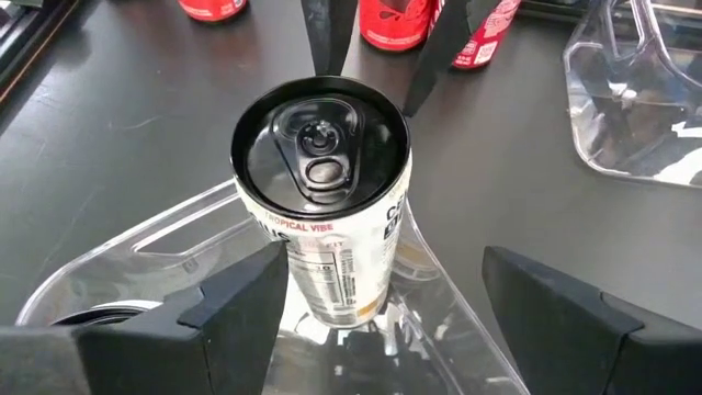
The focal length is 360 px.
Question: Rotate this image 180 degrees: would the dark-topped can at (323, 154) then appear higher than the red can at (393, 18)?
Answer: Yes.

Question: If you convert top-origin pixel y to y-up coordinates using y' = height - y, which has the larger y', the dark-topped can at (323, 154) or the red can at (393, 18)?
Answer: The red can.

